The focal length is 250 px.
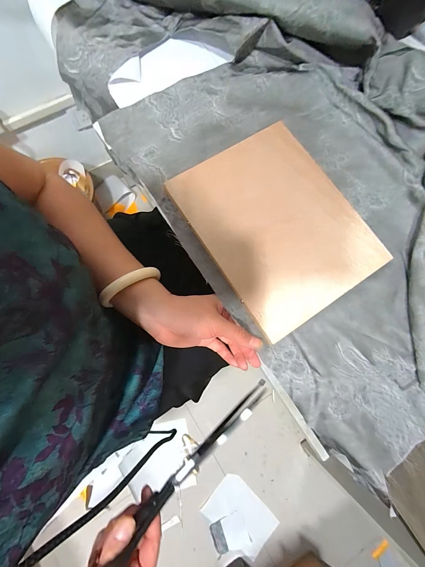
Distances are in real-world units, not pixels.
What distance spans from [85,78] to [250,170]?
0.32 meters

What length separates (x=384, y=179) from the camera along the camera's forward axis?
1.227 feet

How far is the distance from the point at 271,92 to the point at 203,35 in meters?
0.13

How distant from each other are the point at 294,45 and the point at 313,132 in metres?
0.14

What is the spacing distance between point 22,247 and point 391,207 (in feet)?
1.47

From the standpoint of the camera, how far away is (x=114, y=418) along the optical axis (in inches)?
11.64

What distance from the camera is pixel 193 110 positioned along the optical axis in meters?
0.39

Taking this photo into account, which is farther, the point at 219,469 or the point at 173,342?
the point at 219,469

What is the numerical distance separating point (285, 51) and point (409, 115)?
0.22 metres

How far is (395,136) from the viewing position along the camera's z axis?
1.227ft

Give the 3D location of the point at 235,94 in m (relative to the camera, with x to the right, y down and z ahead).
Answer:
(0.036, -0.299, 0.398)

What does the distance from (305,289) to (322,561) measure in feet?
3.91

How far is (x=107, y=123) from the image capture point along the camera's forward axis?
1.246 ft

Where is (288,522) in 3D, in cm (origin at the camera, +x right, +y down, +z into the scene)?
(26.9, 85.1, 89.8)

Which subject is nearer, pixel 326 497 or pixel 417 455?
pixel 417 455

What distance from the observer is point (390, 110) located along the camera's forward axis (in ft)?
1.29

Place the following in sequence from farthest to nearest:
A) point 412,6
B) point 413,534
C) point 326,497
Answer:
1. point 326,497
2. point 412,6
3. point 413,534

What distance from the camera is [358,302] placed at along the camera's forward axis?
13.36 inches

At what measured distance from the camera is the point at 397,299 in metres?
0.34

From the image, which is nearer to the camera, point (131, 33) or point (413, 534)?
point (413, 534)

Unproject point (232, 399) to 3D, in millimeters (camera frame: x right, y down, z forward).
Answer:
(78, 449, 977)

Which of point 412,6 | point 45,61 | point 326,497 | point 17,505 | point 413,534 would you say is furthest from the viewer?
point 326,497

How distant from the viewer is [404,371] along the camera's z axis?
0.32m
